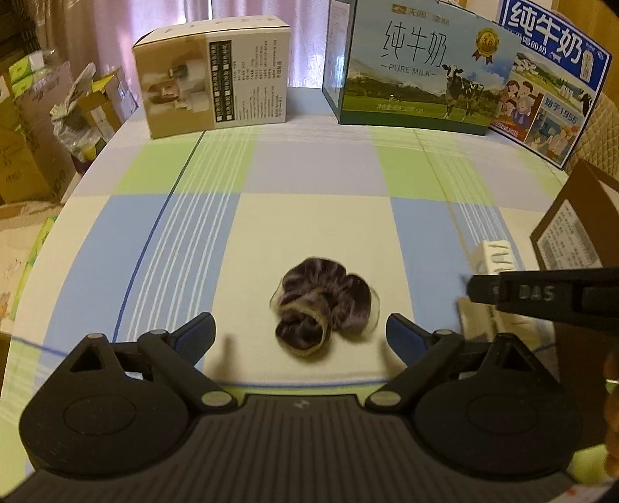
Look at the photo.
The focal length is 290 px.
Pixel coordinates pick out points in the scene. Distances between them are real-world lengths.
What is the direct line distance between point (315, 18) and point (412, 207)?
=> 1.168 m
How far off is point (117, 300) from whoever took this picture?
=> Its depth is about 0.191 m.
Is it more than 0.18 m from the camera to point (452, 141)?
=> yep
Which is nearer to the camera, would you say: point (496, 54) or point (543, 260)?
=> Should be point (543, 260).
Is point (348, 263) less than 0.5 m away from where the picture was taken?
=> yep
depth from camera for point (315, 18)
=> It's about 0.960 m away.
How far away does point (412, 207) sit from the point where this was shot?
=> Approximately 0.273 m.
